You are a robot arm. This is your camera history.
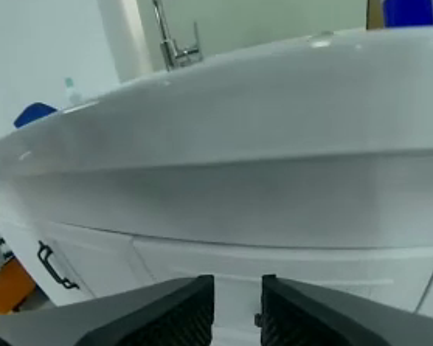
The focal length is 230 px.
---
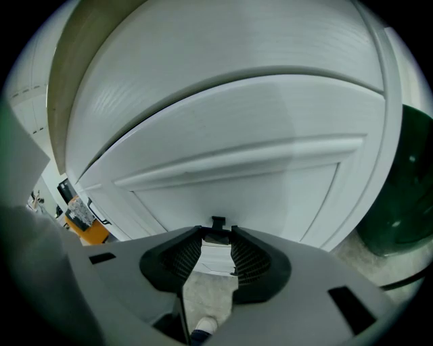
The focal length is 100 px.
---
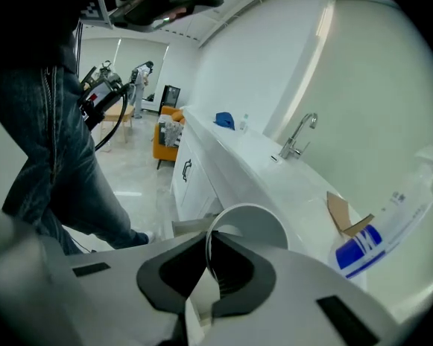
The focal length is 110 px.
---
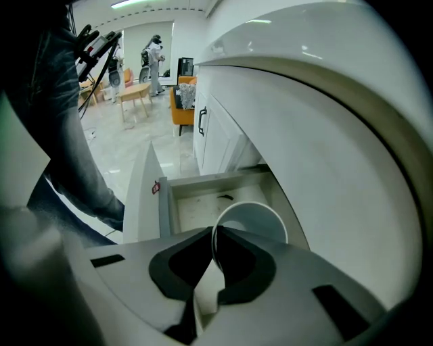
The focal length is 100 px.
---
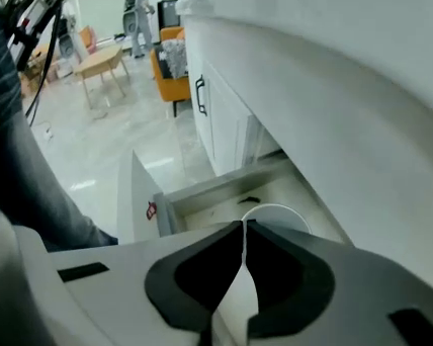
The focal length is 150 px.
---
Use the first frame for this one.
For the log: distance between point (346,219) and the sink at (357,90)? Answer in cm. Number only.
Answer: 9.3
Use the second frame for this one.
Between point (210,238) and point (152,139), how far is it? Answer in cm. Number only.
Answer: 11.7
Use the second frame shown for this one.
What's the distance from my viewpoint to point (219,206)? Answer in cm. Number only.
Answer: 11.0
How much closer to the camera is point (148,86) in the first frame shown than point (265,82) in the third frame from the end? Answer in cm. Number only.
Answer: 60.8
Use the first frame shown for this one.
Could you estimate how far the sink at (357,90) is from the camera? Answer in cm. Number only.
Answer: 8.5
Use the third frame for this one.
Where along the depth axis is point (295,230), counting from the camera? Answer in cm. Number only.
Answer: 11.9
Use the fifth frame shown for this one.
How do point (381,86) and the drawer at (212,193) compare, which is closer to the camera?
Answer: point (381,86)
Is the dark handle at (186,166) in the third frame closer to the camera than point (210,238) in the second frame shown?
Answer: No.
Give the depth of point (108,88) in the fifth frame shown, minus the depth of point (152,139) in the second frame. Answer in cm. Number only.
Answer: 160.6
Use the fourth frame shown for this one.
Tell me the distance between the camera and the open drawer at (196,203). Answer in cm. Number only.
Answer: 21.6
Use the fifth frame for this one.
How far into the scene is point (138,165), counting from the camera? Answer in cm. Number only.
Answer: 17.0
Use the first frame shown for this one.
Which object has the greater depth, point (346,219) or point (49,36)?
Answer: point (49,36)
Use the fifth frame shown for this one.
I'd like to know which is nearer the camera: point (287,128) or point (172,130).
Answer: point (287,128)
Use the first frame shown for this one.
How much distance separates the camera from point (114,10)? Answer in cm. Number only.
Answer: 67.8
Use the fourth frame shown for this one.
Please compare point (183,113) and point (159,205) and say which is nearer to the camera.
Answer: point (159,205)
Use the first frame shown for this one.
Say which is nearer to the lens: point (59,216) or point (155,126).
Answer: point (155,126)
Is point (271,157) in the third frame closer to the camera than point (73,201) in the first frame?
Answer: No.
